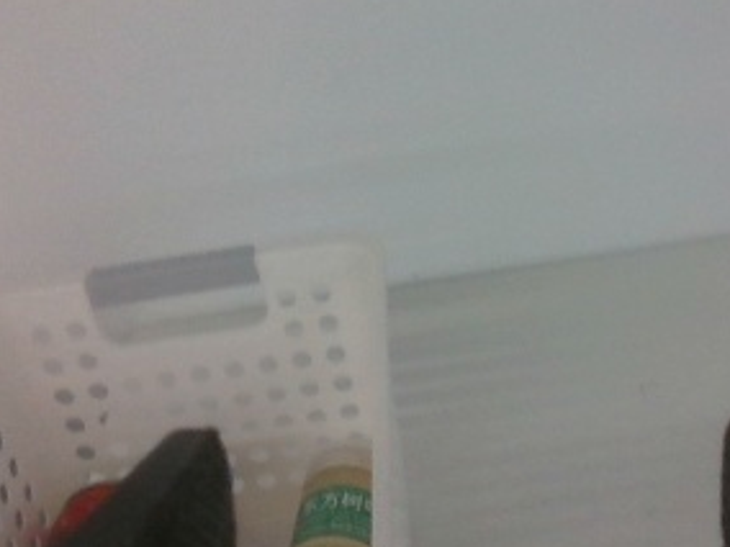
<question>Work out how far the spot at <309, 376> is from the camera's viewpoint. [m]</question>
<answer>0.52 m</answer>
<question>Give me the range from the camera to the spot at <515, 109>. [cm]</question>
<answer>63 cm</answer>
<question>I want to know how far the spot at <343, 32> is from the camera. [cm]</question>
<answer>60 cm</answer>
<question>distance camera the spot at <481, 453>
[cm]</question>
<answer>58 cm</answer>
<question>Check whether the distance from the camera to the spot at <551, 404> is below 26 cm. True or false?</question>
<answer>false</answer>
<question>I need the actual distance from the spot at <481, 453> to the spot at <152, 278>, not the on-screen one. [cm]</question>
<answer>19 cm</answer>
